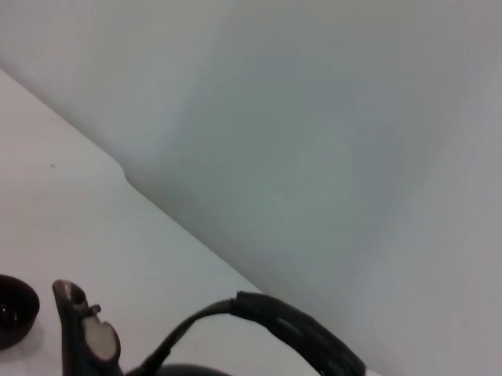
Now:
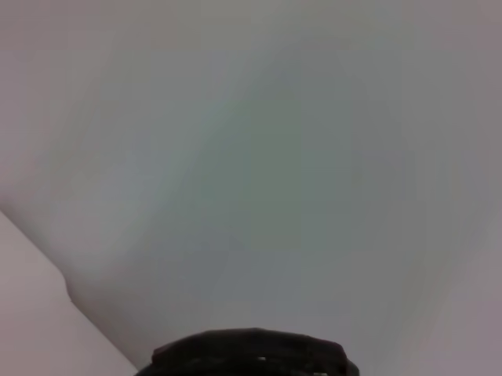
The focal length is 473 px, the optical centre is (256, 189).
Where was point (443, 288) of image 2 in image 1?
[449, 127]
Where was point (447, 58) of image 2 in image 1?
out of view
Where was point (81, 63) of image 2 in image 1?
out of view
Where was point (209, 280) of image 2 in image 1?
[240, 152]
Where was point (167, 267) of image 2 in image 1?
[204, 147]
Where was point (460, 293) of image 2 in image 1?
[464, 128]
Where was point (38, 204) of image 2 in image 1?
[91, 108]
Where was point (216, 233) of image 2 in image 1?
[241, 109]
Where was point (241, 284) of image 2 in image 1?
[268, 152]
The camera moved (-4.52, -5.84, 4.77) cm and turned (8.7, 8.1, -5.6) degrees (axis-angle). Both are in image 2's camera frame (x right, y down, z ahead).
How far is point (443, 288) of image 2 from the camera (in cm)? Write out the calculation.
Match in image 1: (449, 127)
Lens distortion: small
With the camera's turn undone = (449, 127) rotated by (-8.7, -8.1, 5.6) degrees = (375, 215)
Disparity in y = 215 - 288 = -73 px
Pixels from centre = 215 - 189 = 26 px
Depth = (focal length * move down - pixels from centre * move ahead) / disparity = (473 * (-5.84) - 26 * 4.77) / (-73) = (-2762.32 - 124.02) / (-73) = -2886.34 / (-73) = 39.5 cm
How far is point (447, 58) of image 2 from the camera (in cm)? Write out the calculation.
Match in image 1: out of view, so can't triangulate
Estimated depth: about 42.2 cm
